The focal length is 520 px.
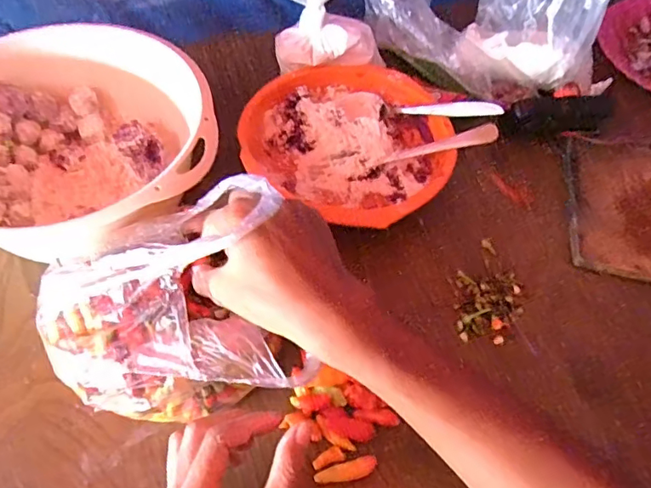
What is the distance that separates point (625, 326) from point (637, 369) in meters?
0.037

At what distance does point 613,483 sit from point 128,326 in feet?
1.010

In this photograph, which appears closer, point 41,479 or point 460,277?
point 41,479

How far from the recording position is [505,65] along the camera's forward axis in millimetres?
553

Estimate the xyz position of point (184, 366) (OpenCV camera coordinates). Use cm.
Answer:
(-8.5, 7.3, 30.9)

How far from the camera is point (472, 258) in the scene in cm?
47.0

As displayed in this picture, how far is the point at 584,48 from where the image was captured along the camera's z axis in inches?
20.96

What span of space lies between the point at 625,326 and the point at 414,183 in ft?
0.725

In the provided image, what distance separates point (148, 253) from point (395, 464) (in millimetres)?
226

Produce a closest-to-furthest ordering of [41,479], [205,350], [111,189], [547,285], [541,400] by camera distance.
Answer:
1. [205,350]
2. [41,479]
3. [541,400]
4. [547,285]
5. [111,189]

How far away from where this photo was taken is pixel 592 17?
0.494 metres

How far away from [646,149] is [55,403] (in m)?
0.594

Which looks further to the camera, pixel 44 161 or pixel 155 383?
pixel 44 161

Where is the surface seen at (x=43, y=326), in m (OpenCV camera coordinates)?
(-0.191, 0.056, 0.349)

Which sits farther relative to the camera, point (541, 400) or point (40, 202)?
point (40, 202)

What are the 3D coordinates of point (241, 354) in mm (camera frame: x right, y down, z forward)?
(-53, 70, 324)

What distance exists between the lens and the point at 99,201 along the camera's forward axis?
1.621 feet

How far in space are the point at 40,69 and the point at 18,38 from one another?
3.0cm

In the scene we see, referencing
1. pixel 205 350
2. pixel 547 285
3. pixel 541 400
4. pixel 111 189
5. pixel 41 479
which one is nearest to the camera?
pixel 205 350

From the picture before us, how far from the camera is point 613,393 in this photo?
16.28 inches

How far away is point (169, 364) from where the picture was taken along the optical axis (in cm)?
30.9

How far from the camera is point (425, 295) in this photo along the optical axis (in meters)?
0.448

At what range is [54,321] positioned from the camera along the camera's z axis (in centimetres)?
34.9
